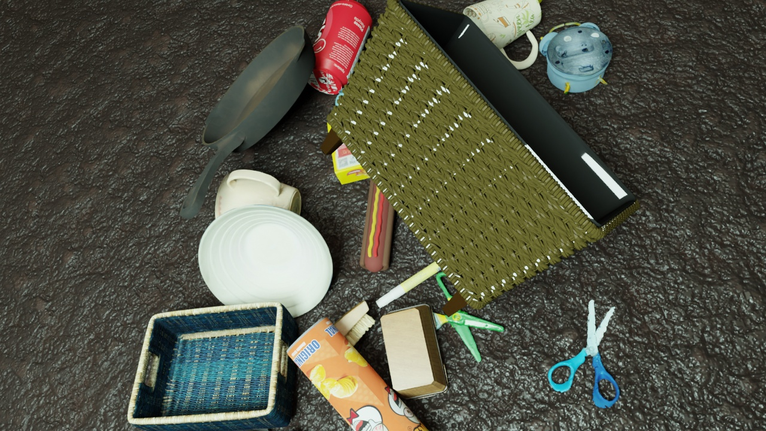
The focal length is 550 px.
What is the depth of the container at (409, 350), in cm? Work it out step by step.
Opposite edges: (404, 308), (422, 397)
Real size parallel to the image plane ≈ 11.1 cm
Size in the image = √((422 - 404)² + (397 - 308)²) = 91 px
Depth = focal length · real size / size in the image = 550 · 11.1 / 91 = 67.1 cm
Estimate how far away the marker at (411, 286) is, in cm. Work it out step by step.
Opposite edges: (377, 305), (438, 265)
Real size parallel to the image plane ≈ 9.7 cm
Size in the image = √((438 - 377)² + (305 - 265)²) = 73 px
Depth = focal length · real size / size in the image = 550 · 9.7 / 73 = 73.1 cm
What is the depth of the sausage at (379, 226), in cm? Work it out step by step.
Opposite edges: (382, 192), (371, 272)
Real size parallel to the image plane ≈ 11.3 cm
Size in the image = √((382 - 371)² + (272 - 192)²) = 81 px
Depth = focal length · real size / size in the image = 550 · 11.3 / 81 = 76.7 cm
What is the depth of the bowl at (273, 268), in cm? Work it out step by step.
Opposite edges: (198, 262), (332, 263)
Real size parallel to the image plane ≈ 18.2 cm
Size in the image = √((332 - 198)² + (263 - 262)²) = 134 px
Depth = focal length · real size / size in the image = 550 · 18.2 / 134 = 74.7 cm
